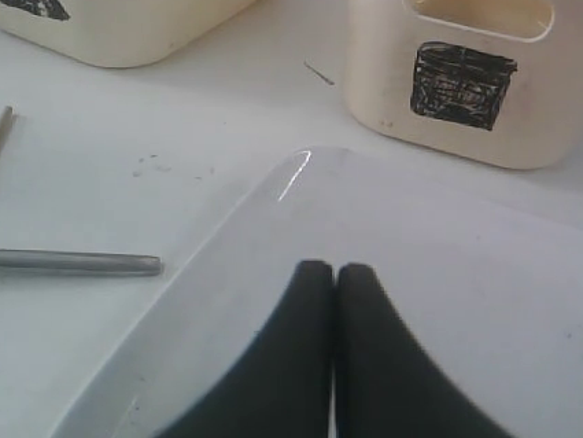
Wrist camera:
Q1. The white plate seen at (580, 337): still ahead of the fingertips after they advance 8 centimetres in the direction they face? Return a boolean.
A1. true

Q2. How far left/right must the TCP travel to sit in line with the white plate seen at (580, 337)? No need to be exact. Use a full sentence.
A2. I need to move sideways to line up with the white plate seen at (580, 337), and the move is 0.12 metres to the right.

